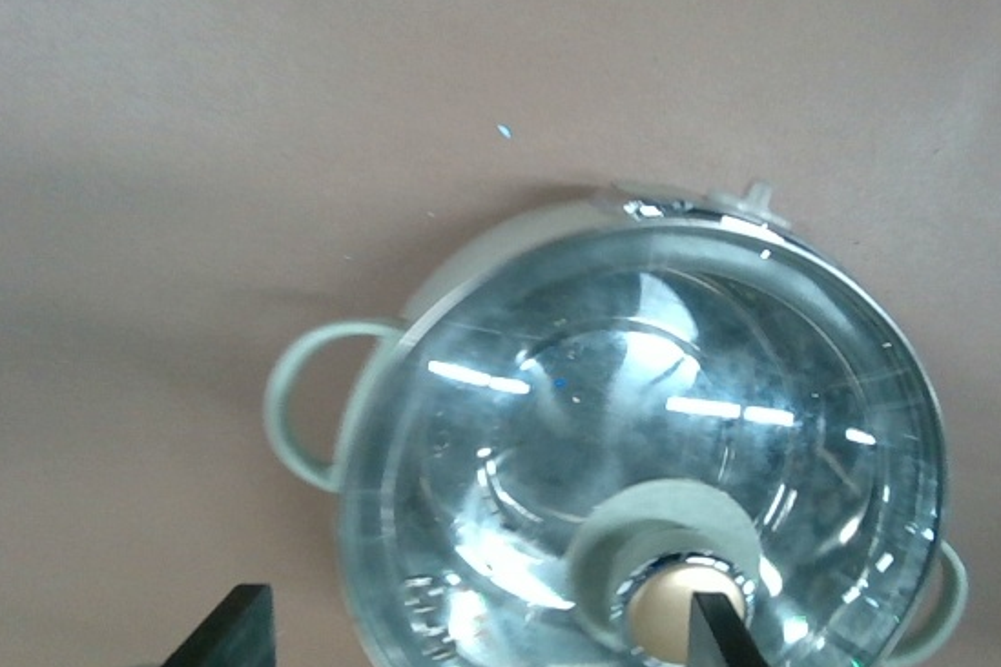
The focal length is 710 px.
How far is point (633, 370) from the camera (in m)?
0.36
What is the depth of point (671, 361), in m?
0.36
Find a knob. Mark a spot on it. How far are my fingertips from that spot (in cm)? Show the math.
Where the fingertips would meet: pixel (482, 628), depth ≈ 16.4 cm
Knob: pixel (668, 605), depth ≈ 21.7 cm
Ahead = object depth - fingertip depth = 21.7 - 16.4 = 5.3 cm
Right of the fingertips ≈ 5.4 cm
Down from the fingertips ≈ 1.3 cm
Distance = sqrt(ahead^2 + right^2 + down^2) = sqrt(5.3^2 + 5.4^2 + 1.3^2) = 7.7 cm
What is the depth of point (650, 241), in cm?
25.1
